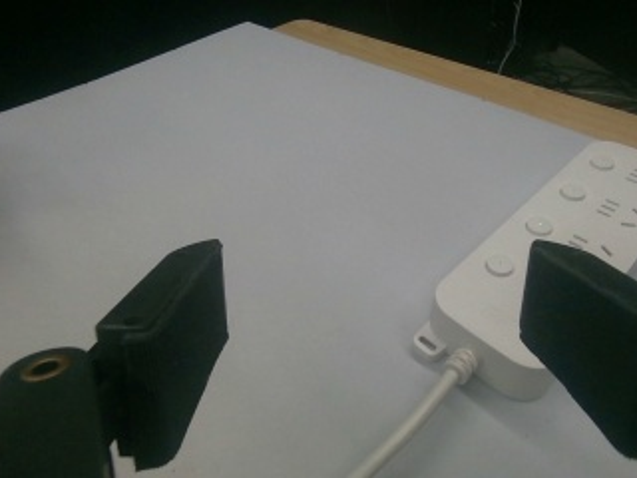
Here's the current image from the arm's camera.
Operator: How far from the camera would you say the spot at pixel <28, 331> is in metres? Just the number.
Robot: 0.267
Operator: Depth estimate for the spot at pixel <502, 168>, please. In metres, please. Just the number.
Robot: 0.340
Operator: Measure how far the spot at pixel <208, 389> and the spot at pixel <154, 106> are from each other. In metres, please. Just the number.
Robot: 0.351
